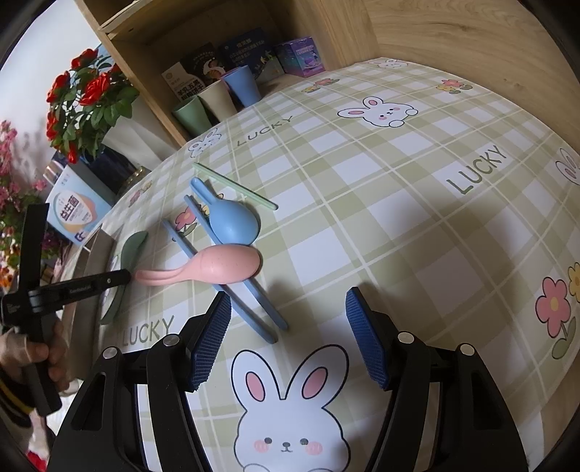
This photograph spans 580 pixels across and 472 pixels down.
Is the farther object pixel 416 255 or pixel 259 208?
pixel 259 208

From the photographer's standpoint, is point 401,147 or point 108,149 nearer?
point 401,147

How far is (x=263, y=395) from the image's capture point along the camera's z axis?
4.29 inches

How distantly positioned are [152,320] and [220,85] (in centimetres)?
50.7

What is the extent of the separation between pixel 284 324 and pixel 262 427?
0.07 metres

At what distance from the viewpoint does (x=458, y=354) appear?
0.06 meters

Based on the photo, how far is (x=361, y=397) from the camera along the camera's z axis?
0.09 meters

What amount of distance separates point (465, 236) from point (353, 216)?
8.2 cm

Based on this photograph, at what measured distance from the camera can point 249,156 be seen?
269 mm

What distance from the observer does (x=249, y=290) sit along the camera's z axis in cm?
15.4

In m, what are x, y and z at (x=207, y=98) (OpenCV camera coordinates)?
(-0.184, -0.337, 0.427)

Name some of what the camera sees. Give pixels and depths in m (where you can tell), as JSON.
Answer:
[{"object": "pink spoon", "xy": [218, 266], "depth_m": 0.158}, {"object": "blue chopsticks", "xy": [245, 313], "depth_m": 0.143}, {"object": "red flower plant", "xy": [83, 101]}]

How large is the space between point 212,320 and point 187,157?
15.15 inches

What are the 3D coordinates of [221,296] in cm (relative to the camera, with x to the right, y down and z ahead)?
(-3.2, 2.7, 10.7)

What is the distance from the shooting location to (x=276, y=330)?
13.1 centimetres

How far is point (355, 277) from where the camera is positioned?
130 mm

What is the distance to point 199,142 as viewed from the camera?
40.8 cm

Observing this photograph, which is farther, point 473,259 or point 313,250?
point 313,250
